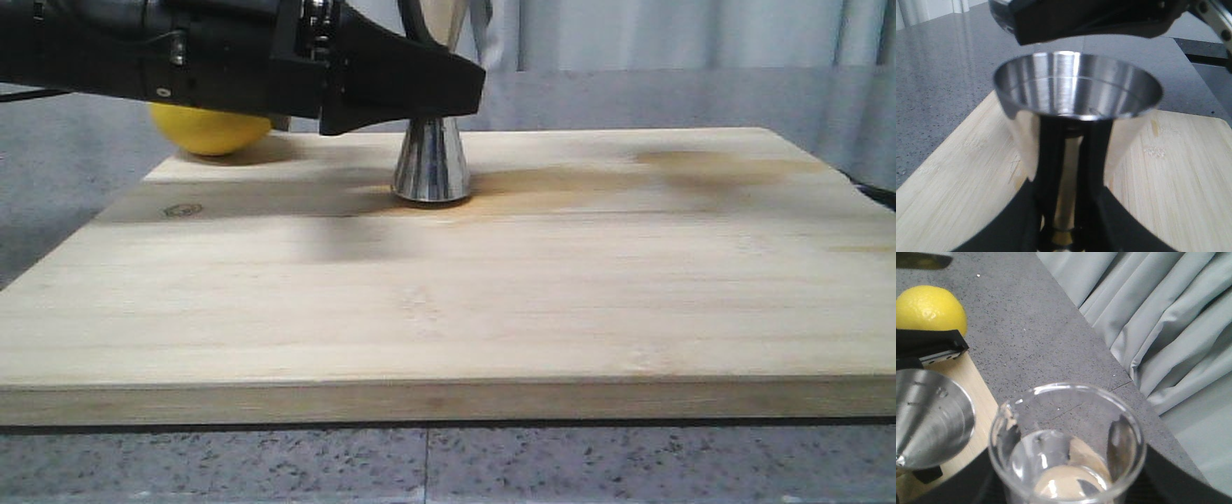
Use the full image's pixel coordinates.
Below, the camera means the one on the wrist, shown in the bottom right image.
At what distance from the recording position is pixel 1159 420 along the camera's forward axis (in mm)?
495

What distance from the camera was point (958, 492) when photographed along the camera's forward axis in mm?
66

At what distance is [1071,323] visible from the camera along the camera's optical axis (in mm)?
524

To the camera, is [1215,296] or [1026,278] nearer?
[1215,296]

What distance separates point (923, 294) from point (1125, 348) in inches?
15.44

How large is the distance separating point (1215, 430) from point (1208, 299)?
0.234 m

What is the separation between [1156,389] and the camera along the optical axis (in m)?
0.511

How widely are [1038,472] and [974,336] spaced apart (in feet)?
0.892

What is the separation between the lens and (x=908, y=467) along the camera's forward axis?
0.381 feet

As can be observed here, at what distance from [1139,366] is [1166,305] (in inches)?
5.32

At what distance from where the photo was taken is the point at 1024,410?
0.109 metres

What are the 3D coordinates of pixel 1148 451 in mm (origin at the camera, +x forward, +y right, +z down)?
(86, 27, 27)

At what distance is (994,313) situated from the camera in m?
0.401

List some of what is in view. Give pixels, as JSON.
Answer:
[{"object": "clear glass beaker", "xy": [1067, 447]}]

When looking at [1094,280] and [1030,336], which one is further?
[1094,280]

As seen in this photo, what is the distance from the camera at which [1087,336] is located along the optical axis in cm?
53.1

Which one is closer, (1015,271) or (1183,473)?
(1183,473)

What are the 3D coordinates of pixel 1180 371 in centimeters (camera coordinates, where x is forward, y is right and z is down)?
(47.5, 21.0, -0.2)
